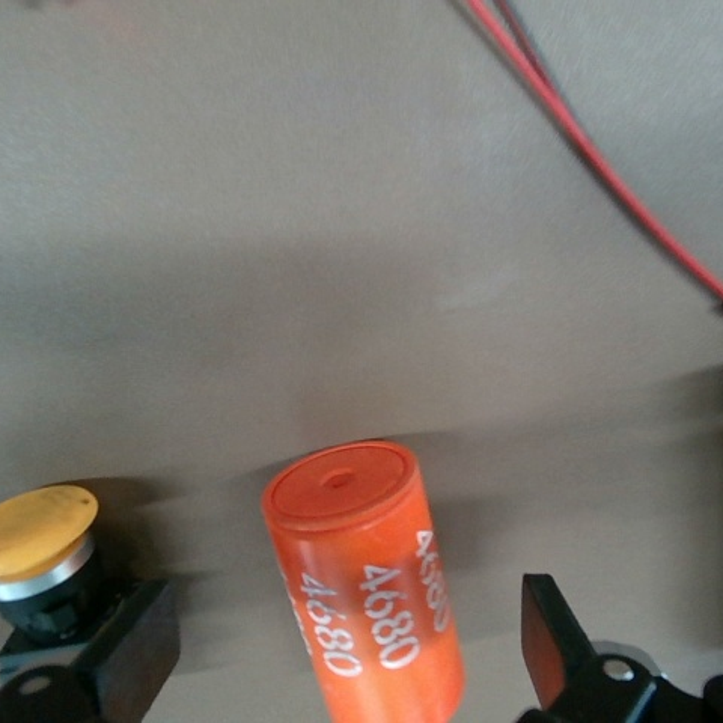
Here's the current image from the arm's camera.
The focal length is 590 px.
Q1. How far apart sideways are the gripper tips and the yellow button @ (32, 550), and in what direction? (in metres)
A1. Left: 0.089 metres.

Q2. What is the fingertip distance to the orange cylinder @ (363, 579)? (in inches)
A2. 0.6 inches.

